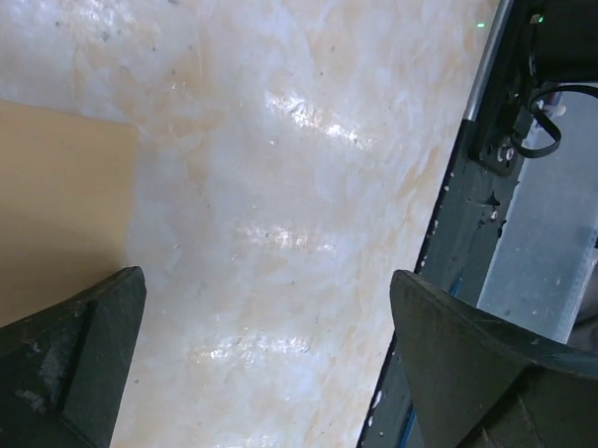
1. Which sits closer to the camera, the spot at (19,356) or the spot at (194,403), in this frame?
spot at (19,356)
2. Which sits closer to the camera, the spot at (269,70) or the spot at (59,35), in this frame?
spot at (59,35)
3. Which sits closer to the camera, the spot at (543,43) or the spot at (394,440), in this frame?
spot at (543,43)
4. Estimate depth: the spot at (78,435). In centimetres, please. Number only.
9.5
